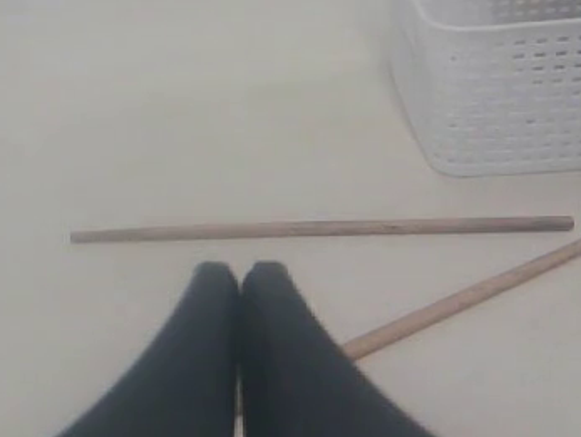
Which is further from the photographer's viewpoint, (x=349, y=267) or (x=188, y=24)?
(x=188, y=24)

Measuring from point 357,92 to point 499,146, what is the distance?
109 millimetres

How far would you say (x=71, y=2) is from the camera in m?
0.622

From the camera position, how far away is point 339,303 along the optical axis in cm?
37.2

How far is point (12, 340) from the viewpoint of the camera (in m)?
0.365

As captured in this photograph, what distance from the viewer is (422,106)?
0.432m

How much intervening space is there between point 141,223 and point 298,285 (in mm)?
94

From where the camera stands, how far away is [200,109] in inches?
19.39

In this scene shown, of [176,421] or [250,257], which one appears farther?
[250,257]

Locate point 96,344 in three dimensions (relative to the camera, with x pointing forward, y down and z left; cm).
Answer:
(36.2, 5.4, 8.4)

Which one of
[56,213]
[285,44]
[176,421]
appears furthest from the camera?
[285,44]

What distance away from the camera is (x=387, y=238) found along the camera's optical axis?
402 millimetres

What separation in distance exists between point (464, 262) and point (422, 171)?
0.068 m

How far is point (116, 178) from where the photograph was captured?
44.7 cm

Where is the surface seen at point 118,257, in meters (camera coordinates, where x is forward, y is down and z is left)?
(0.402, 0.019, 0.084)

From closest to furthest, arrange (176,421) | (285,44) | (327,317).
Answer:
(176,421), (327,317), (285,44)

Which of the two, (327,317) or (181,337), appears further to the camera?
(327,317)

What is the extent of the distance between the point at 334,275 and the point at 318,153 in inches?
3.62

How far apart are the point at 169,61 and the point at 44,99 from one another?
0.086m

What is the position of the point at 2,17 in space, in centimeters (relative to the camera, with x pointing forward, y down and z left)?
(60.8, -15.3, 22.0)

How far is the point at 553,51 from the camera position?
380 millimetres

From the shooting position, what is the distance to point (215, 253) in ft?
1.288

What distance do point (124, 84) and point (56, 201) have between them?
0.115m
